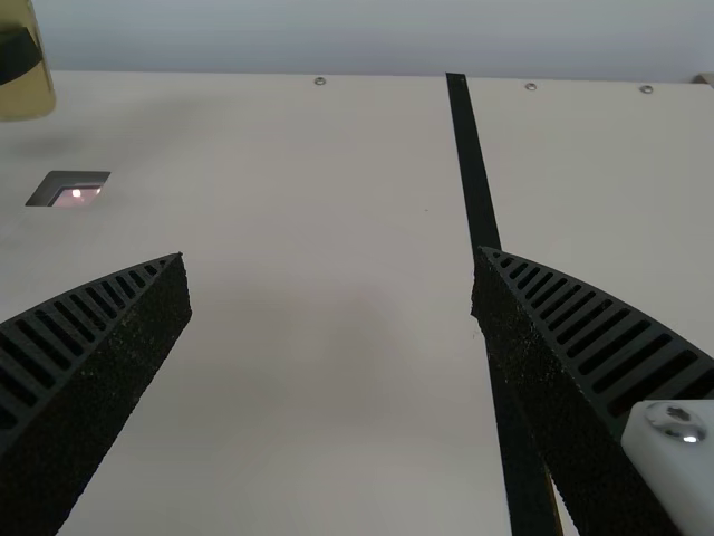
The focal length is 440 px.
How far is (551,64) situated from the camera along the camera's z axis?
536mm

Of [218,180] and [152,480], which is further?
[218,180]

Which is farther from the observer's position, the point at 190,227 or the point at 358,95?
the point at 358,95

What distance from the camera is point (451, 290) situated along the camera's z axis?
12.90 inches

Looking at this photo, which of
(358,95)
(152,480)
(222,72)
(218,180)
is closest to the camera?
(152,480)

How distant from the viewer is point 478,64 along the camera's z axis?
54.5 cm

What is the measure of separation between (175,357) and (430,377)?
0.557 ft

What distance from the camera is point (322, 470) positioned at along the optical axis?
249mm

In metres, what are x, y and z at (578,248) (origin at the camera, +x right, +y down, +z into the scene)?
(0.177, -0.015, 0.350)

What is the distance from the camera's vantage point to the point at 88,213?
1.227ft

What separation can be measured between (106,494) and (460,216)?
0.314 metres

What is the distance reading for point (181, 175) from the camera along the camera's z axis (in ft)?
1.328

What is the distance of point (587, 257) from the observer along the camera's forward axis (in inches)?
13.55

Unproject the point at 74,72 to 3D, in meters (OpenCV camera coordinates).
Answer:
(-0.344, -0.237, 0.525)

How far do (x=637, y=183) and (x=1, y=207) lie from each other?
0.569 m

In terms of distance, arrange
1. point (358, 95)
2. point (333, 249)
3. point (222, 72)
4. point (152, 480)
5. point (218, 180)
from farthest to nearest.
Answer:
point (222, 72) → point (358, 95) → point (218, 180) → point (333, 249) → point (152, 480)

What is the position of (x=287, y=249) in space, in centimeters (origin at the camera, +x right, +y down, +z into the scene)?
(-5.6, -1.4, 35.1)

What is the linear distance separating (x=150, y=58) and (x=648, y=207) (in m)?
0.596

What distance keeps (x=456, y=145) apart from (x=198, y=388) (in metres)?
0.322

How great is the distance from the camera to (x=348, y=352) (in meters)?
0.296

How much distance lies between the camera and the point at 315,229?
1.200 ft

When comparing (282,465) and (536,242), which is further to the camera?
(536,242)

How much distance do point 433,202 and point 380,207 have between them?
0.047m
